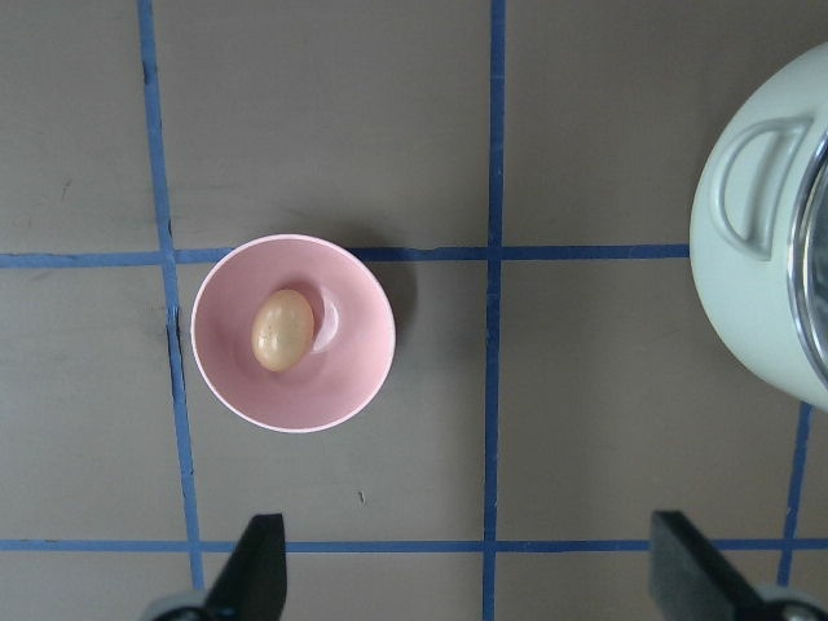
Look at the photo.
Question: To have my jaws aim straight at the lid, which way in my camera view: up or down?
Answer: up

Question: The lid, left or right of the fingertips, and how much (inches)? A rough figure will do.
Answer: right 7

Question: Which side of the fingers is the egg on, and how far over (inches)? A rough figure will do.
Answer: left 4

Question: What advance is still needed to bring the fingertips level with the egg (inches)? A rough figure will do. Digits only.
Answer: 10

